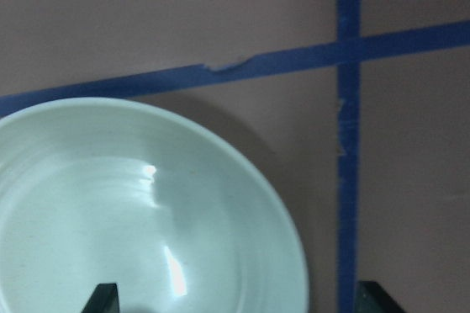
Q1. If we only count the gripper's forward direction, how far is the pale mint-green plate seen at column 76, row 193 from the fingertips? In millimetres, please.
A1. approx. 48 millimetres

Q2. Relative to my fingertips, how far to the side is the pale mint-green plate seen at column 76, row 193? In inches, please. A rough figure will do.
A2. 3 inches left

